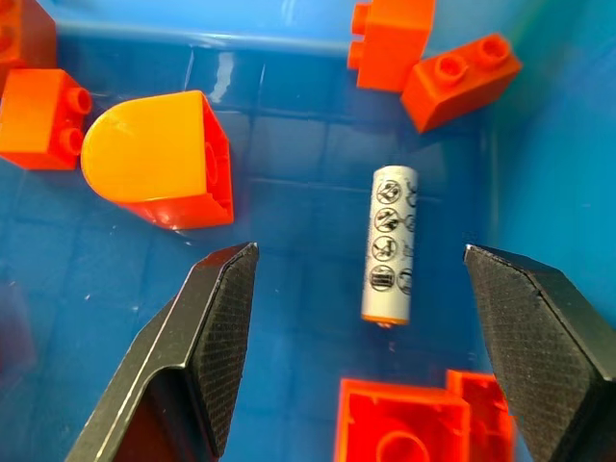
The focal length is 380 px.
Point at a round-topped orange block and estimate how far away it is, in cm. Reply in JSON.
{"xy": [155, 153], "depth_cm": 11.6}
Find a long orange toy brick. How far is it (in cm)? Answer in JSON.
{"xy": [452, 84], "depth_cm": 13.2}
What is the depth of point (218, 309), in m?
0.070
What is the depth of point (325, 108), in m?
0.159
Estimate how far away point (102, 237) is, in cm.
15.1
